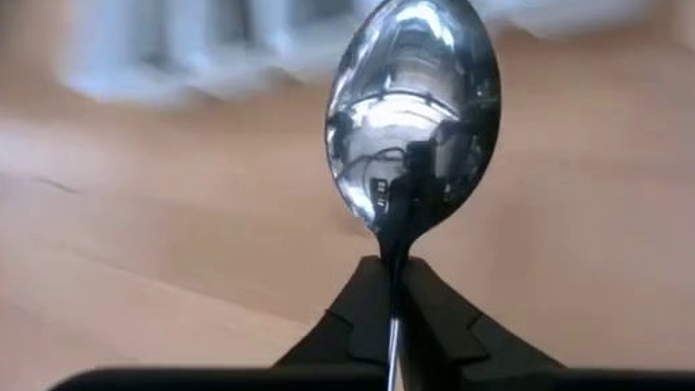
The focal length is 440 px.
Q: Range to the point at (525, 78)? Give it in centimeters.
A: It's 19.3 cm away.
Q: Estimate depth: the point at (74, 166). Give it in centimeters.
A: Maybe 32.0 cm.
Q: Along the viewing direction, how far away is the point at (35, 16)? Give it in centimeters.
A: The depth is 39.0 cm.
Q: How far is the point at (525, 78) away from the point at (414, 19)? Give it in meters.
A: About 0.119 m apart.
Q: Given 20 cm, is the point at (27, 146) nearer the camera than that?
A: No
